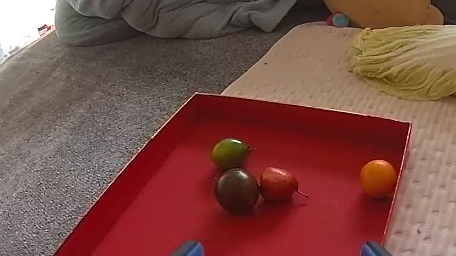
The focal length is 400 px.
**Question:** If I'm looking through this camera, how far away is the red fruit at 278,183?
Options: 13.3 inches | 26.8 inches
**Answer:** 13.3 inches

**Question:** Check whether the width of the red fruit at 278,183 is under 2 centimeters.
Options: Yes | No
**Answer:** No

